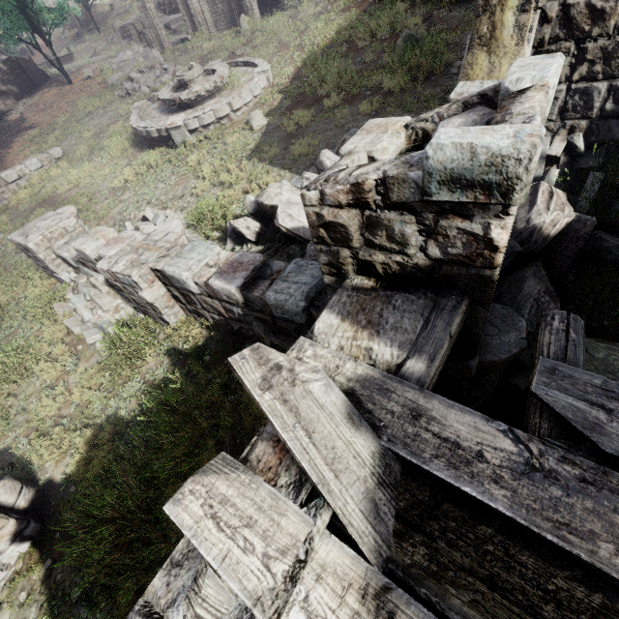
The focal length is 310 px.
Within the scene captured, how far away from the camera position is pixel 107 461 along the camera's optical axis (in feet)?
17.2

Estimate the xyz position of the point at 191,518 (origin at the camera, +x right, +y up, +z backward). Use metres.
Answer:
(-0.56, -0.99, -1.46)

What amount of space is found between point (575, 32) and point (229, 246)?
6609 millimetres

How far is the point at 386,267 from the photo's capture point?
7.43 ft

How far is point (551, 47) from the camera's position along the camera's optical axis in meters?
4.21

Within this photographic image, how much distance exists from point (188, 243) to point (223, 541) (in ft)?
18.6

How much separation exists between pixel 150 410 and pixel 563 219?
699cm

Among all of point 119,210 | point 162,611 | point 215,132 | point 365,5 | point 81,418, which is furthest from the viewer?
point 365,5

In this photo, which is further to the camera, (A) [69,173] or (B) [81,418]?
(A) [69,173]

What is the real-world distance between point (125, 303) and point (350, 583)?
7.54 meters

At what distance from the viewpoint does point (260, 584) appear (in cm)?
122

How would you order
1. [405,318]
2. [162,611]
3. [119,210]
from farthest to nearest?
[119,210] → [405,318] → [162,611]

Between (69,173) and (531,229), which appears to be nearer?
(531,229)

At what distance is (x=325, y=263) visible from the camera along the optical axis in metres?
2.55

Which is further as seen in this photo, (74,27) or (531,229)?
(74,27)

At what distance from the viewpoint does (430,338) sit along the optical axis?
73.6 inches

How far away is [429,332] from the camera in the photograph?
1898 millimetres

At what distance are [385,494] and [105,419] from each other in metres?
6.27

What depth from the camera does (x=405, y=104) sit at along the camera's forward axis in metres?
8.25

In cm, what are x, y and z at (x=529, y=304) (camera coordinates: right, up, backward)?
(269, 7, -379)

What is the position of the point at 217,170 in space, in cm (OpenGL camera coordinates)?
(-288, 432, -964)

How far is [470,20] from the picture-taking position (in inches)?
363

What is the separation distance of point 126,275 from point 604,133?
7.90 m
